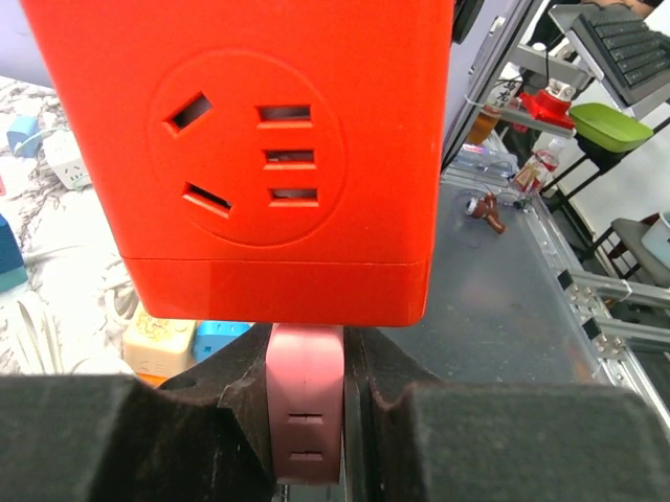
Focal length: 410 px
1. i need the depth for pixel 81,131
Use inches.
2.6in
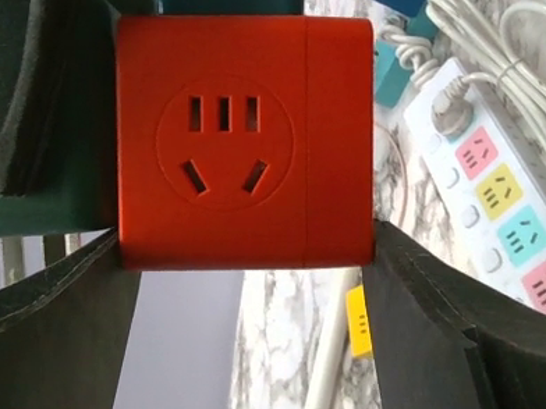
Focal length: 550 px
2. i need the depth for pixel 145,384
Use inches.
30.7in
